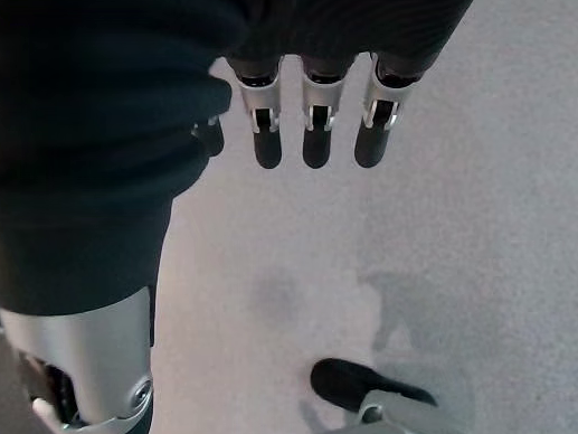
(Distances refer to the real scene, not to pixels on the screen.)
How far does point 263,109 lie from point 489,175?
22.44 inches

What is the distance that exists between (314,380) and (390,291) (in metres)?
0.197

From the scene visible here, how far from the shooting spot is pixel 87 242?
0.073 meters

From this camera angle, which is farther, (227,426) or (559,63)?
(559,63)

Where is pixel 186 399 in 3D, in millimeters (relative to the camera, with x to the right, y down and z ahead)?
(-185, 330, 613)

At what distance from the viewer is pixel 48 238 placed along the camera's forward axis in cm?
6.9

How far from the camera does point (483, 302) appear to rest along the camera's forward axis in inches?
22.02

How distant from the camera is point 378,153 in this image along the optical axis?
19.5 cm

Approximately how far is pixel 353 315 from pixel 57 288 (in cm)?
56.5

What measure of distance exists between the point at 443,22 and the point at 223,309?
24.34 inches

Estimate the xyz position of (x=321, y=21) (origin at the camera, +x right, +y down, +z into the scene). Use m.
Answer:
(0.008, -0.045, 0.086)

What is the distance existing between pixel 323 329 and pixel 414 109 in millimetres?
436

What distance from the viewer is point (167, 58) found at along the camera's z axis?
0.063 m

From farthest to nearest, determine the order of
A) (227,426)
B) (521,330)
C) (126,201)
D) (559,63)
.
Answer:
(559,63), (227,426), (521,330), (126,201)

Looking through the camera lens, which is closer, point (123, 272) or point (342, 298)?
point (123, 272)

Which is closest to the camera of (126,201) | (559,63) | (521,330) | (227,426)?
(126,201)

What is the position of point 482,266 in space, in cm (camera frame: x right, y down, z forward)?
(31.2, 8.1, 57.5)

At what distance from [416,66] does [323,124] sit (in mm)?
73

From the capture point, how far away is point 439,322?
22.22 inches

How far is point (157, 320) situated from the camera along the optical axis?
2.189ft

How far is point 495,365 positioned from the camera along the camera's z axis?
53.2 centimetres

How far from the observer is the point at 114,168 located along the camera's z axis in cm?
6.6

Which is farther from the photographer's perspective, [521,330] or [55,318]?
[521,330]
